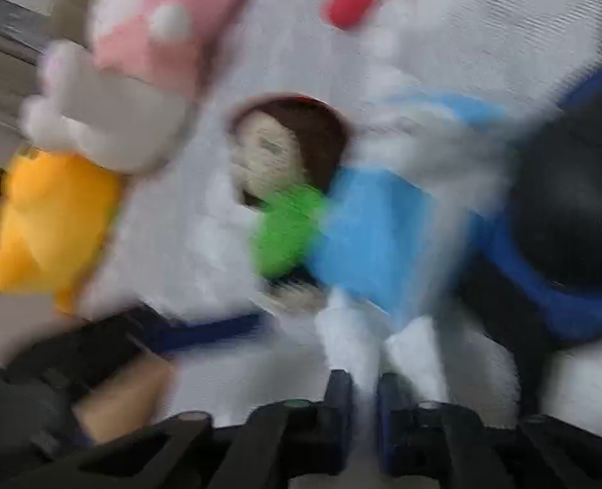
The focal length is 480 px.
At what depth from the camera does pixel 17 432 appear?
6.20 inches

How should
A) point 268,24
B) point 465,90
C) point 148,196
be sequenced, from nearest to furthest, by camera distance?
point 465,90 → point 268,24 → point 148,196

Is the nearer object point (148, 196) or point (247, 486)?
point (247, 486)

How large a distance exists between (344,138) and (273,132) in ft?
0.131

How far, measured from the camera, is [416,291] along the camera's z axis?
0.159m

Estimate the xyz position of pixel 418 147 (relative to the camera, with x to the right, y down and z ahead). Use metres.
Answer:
(0.041, -0.035, 0.167)

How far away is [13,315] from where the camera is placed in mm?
1854

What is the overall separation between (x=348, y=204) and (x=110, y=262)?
0.632 meters

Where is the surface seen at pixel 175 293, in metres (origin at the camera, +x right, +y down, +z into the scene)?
(-0.122, 0.046, 0.453)

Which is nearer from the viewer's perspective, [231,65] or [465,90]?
[465,90]

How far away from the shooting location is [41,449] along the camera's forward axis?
150 mm

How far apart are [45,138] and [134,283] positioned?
0.798ft

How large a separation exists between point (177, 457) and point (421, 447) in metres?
0.047

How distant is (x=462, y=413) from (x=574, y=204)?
82 millimetres

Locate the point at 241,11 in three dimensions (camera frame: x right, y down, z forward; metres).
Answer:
(-0.089, -0.320, 0.604)

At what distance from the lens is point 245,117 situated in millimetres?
279

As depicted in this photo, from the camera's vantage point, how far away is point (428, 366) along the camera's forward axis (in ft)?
0.451

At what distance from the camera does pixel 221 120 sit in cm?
50.0

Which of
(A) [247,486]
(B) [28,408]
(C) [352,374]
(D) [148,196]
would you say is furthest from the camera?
(D) [148,196]

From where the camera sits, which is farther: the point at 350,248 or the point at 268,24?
the point at 268,24

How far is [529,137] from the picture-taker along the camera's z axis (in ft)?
0.509

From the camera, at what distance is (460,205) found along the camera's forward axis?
16.6 cm

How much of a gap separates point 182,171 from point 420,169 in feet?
1.412
